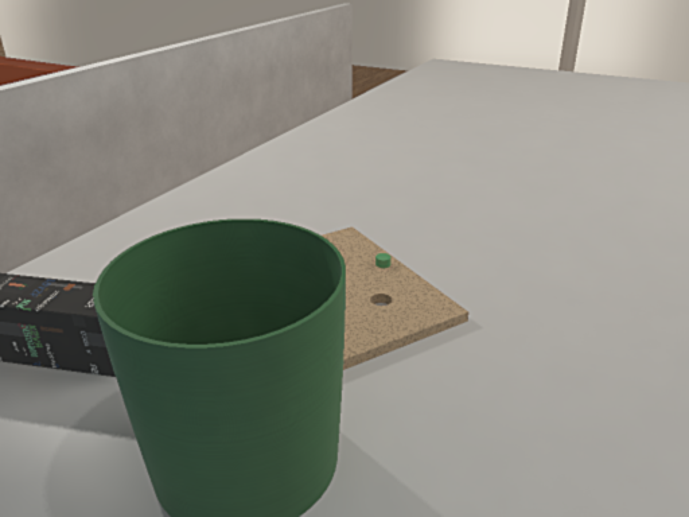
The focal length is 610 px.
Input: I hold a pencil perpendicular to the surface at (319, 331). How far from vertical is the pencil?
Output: 89 deg
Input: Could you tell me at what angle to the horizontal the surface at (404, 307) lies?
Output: 0 deg
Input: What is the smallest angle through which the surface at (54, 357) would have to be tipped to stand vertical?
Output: 0 deg
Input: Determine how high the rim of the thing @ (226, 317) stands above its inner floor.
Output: 128 millimetres
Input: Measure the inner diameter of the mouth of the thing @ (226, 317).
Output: 120 millimetres
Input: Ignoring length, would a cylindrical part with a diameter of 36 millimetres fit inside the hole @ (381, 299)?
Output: no
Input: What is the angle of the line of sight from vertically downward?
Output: 61 deg
